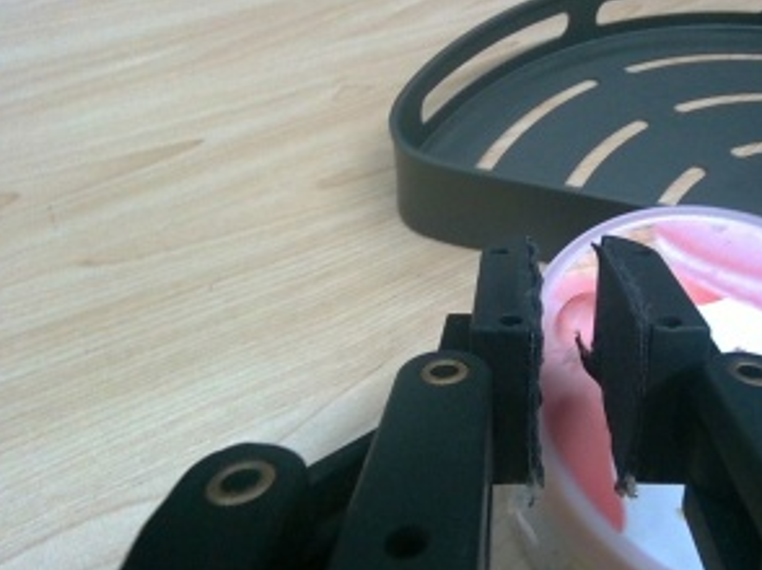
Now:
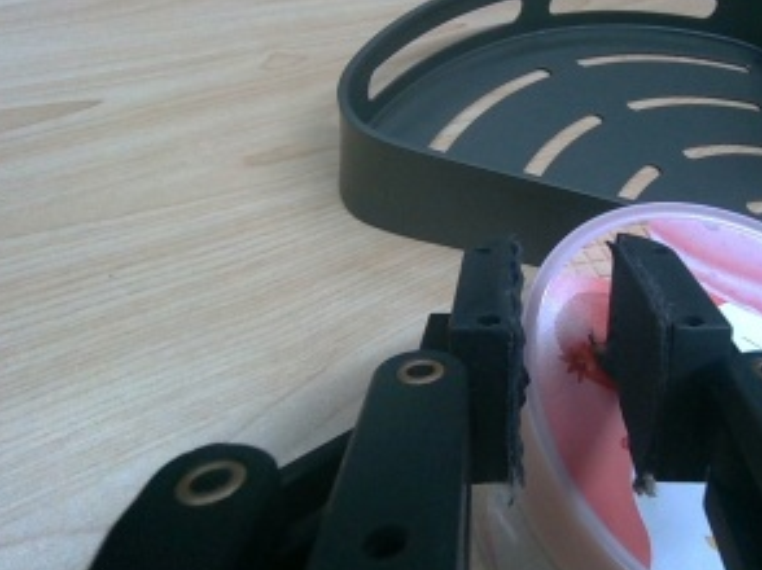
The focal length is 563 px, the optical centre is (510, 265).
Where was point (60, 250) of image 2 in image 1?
[173, 267]
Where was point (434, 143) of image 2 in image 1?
[482, 159]
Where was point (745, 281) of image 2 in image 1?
[747, 278]
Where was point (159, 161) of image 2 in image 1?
[248, 189]
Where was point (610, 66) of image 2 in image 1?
[659, 69]
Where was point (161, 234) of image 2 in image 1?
[250, 251]
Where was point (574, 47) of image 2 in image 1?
[623, 55]
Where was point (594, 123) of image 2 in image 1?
[640, 128]
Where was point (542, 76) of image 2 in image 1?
[590, 86]
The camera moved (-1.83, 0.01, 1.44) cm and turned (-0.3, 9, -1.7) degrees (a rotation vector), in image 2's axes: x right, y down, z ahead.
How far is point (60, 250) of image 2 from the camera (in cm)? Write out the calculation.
Match in image 1: (173, 267)
Lens distortion: small
Without the rotation = (173, 267) rotated by (0.3, -9, 1.7) degrees = (39, 252)
Shift in x = 39 - 60 = -21 px
Pixels from centre = 39 - 510 = -471 px
Depth = (focal length * move right - pixels from centre * move ahead) / shift = (563 * (-1.83) - (-471) * 1.44) / (-21) = (-1030.29 - (-678.24)) / (-21) = -352.05 / (-21) = 16.8 cm
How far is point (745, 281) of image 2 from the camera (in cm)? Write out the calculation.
Match in image 1: (747, 278)
Lens distortion: small
Without the rotation = (747, 278) rotated by (0.3, -9, 1.7) degrees = (648, 280)
Shift in x = 648 - 745 = -97 px
Pixels from centre = 648 - 510 = 138 px
Depth = (focal length * move right - pixels from centre * move ahead) / shift = (563 * (-1.83) - 138 * 1.44) / (-97) = (-1030.29 - 198.72) / (-97) = -1229.01 / (-97) = 12.7 cm
